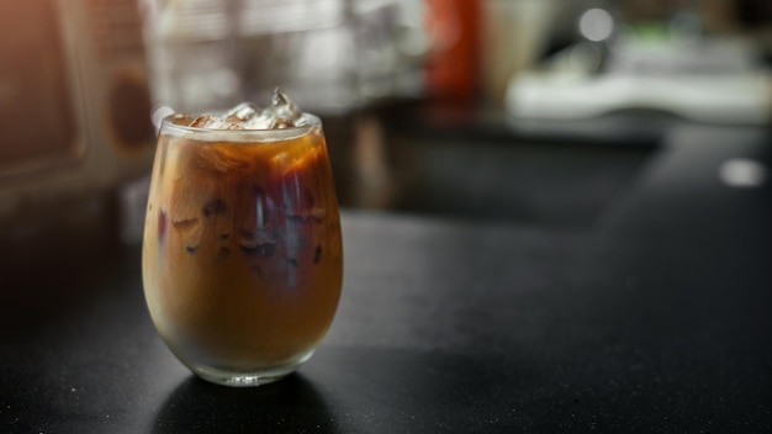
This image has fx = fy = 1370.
The true length of the glass rim seen at (x=236, y=133), not its pixel size, is seven centimetres.
In reality, the clear glass tumbler seen at (x=241, y=249) is nine centimetres wide.
